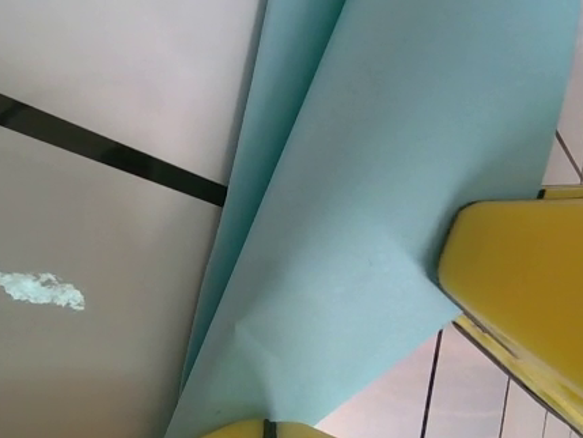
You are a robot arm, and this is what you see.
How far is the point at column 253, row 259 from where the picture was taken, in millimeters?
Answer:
Looks like 95 mm.
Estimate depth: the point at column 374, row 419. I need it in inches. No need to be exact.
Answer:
It's about 6 in away.
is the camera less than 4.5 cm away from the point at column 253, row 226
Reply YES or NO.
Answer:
NO
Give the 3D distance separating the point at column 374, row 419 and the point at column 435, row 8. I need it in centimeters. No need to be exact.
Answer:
I get 11 cm.
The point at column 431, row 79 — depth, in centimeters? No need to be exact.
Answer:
Estimated at 10 cm.
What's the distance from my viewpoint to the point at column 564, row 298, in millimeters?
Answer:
78 mm from the camera.
